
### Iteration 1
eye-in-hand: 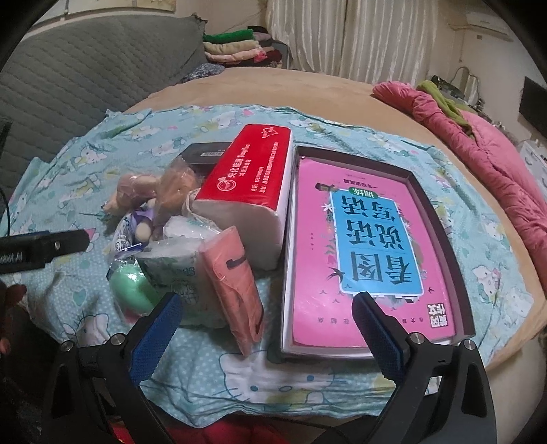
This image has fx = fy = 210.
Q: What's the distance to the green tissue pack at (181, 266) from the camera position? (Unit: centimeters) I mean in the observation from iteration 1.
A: 13.0 cm.
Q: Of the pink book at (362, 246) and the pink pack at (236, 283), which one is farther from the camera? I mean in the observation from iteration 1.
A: The pink book is deeper.

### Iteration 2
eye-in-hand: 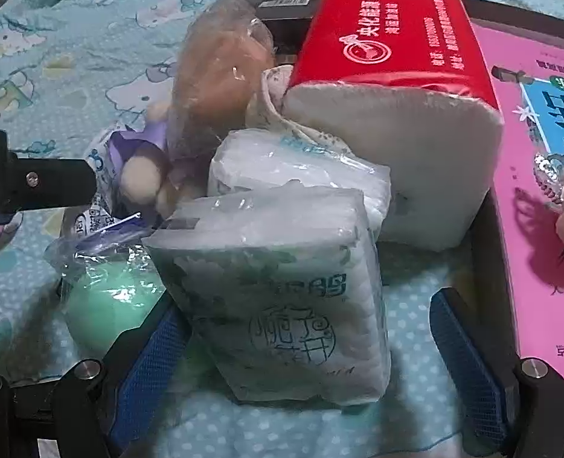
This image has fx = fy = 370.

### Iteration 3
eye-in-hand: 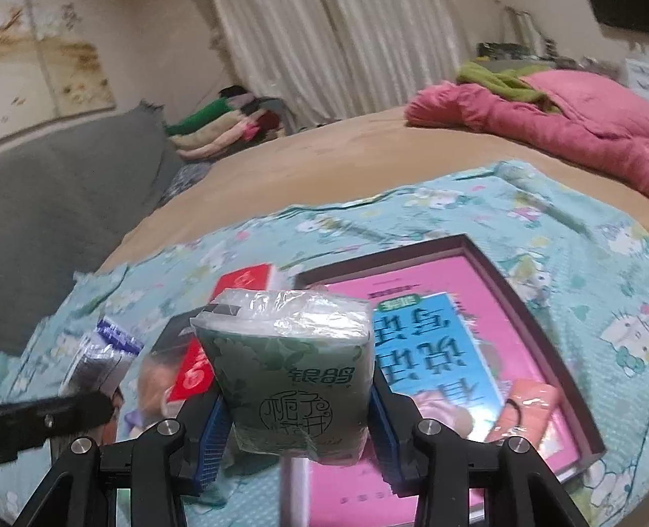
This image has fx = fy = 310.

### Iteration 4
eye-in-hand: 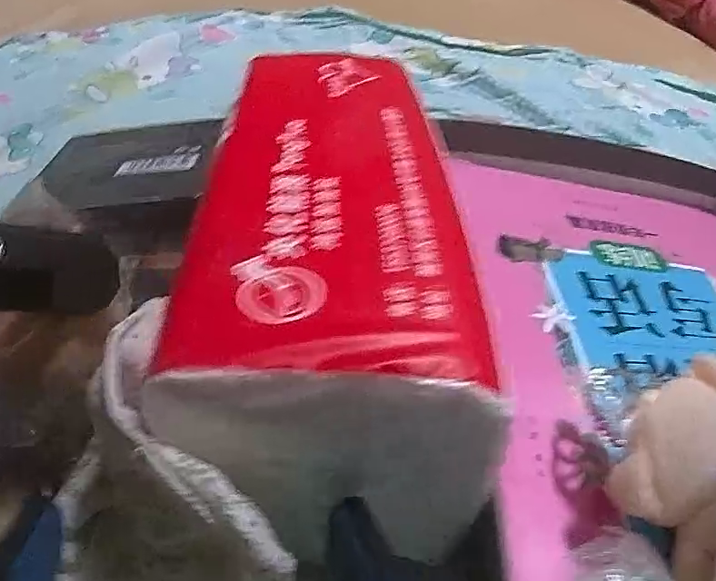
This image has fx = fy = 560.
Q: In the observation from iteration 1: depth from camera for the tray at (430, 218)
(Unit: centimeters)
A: Approximately 25.9 cm.

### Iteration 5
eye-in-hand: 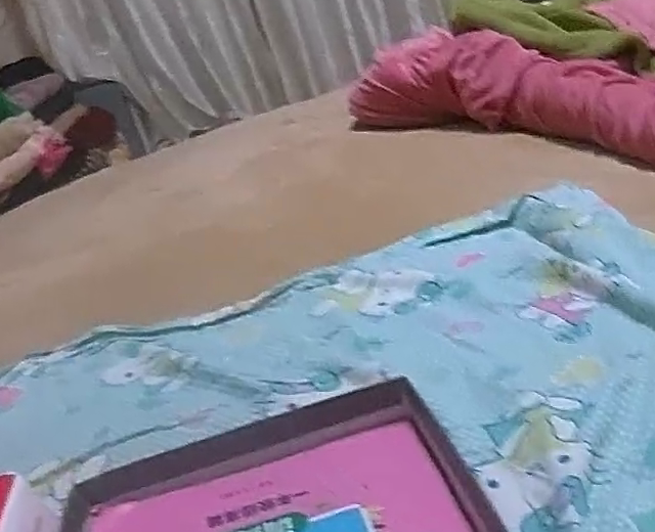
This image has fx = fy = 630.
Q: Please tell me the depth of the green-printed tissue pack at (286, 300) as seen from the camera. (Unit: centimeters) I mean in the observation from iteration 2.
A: The green-printed tissue pack at (286, 300) sits about 9.2 cm away.
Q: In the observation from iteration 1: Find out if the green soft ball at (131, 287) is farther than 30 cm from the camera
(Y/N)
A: N
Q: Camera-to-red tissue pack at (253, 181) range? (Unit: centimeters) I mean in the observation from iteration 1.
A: It's 17.7 cm away.
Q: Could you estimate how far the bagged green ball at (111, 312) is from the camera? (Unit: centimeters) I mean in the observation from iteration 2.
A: That's 12.0 cm.
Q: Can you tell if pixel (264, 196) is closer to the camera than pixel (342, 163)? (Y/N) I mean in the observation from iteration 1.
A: Y
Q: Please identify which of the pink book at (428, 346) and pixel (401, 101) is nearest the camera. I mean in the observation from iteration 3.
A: The pink book at (428, 346) is in front.
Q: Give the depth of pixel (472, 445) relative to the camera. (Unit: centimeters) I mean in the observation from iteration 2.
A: It's about 11.3 cm away.
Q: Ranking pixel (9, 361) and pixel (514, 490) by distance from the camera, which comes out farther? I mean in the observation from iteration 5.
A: Pixel (9, 361), by depth.
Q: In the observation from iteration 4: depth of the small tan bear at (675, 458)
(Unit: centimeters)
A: Estimated at 13.7 cm.
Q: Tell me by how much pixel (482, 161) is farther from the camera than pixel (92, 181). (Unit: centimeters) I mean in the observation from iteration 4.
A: I'd say 11.2 cm.
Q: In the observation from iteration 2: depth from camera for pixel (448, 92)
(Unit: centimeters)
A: I'd say 9.9 cm.
